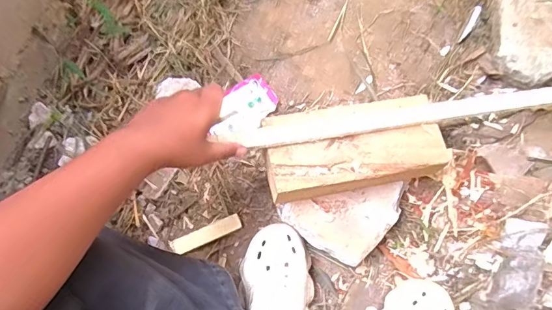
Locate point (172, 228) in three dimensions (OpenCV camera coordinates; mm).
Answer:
(-171, 123, 697)

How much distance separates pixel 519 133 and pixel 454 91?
142 millimetres

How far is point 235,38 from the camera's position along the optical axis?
32.27 inches

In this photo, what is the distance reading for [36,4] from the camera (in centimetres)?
70.0

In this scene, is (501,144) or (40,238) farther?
(501,144)

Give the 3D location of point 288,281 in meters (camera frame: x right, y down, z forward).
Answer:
(0.018, 0.178, 0.592)

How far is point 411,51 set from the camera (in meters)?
0.795

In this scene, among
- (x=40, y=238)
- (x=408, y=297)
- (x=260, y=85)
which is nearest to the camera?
(x=40, y=238)

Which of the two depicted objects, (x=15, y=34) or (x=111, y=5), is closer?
(x=15, y=34)

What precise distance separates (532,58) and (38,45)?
879mm

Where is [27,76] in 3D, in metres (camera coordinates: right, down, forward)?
(-0.420, -0.133, 0.712)

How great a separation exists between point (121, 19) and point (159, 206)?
370 mm

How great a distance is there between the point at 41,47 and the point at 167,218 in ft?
1.212

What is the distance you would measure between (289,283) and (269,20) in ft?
1.641

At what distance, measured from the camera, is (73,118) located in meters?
0.754

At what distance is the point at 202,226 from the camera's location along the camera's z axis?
70.4 cm

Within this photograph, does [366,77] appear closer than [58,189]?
No

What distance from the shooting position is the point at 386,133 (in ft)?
2.046

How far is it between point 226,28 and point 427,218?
51.4 centimetres

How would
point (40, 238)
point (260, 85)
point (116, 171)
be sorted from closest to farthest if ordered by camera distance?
point (40, 238) → point (116, 171) → point (260, 85)

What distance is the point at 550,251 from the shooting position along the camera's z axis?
0.714 meters

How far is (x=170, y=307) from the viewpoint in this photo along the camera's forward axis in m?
0.454

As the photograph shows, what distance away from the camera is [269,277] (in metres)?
0.616
